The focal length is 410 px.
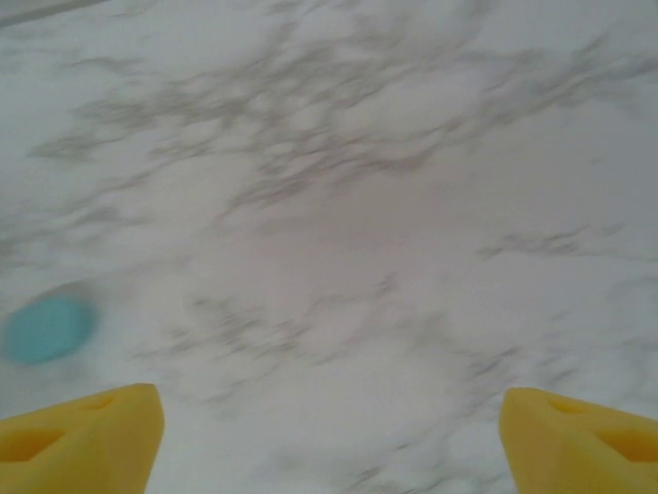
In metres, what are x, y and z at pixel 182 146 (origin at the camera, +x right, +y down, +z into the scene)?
(-0.124, -0.088, 0.342)

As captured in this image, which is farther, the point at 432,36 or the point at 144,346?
the point at 432,36

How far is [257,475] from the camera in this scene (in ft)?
0.831

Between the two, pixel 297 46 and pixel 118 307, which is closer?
pixel 118 307

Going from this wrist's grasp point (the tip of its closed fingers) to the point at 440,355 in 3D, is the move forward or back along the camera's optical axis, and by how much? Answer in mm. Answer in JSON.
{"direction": "forward", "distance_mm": 169}

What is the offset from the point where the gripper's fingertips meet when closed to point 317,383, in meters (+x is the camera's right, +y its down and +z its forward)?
(-0.008, 0.052, 0.174)

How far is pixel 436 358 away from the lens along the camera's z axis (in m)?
0.263

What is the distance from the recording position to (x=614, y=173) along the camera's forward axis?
0.942 feet

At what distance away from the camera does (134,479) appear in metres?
0.082

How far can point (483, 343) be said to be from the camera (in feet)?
0.859

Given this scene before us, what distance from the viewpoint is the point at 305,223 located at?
1.001 ft

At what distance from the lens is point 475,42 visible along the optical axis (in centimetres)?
33.9

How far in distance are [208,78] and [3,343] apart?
0.262 meters

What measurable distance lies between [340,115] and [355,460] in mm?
254

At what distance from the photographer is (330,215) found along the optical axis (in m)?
0.305

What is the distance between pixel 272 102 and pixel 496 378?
27.2 cm

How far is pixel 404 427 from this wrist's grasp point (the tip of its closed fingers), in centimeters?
18.1

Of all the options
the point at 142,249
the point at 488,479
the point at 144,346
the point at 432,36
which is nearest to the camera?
the point at 488,479

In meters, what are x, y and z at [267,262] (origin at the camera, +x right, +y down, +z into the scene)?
(-0.045, 0.009, 0.299)

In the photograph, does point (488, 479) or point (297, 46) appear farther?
point (297, 46)

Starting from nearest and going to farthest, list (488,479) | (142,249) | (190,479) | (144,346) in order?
(488,479)
(190,479)
(144,346)
(142,249)

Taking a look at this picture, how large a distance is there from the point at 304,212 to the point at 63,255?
198mm

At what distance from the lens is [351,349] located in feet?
0.890

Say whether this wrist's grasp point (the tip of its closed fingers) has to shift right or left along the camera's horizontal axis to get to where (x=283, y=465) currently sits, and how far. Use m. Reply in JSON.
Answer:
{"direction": "left", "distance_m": 0.029}

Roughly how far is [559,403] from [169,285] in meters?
0.277

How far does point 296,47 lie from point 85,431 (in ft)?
1.187

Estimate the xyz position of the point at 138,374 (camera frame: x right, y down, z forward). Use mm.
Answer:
(-134, 87, 284)
